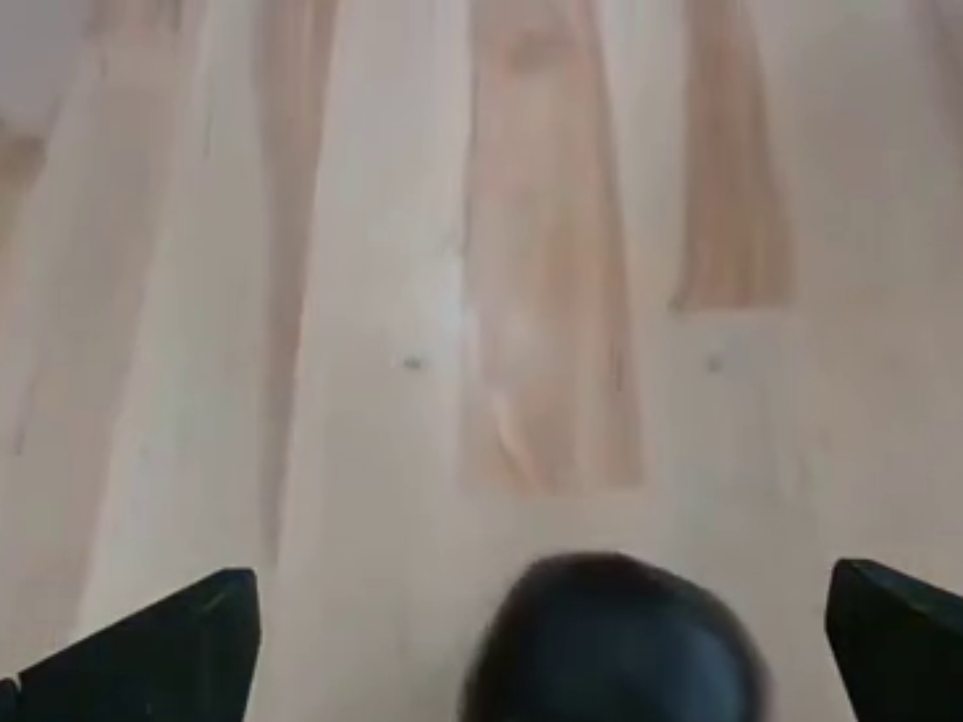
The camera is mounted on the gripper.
| the dark round fruit alignment move from the tool axis | Right: 1.0 centimeters; down: 2.8 centimeters |
| end effector approach distance the dark round fruit | 1.9 centimeters |
